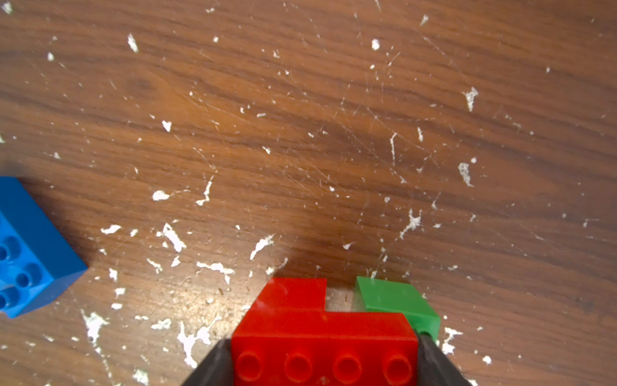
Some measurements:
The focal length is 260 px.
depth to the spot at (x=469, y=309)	0.139 m
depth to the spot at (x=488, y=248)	0.138 m
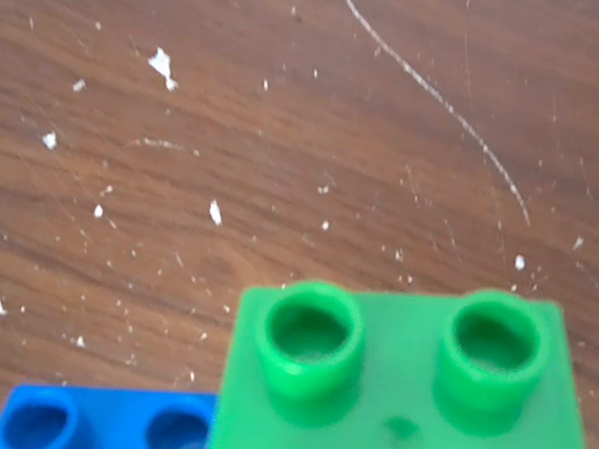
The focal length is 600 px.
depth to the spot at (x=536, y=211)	0.260 m
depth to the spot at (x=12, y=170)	0.268 m
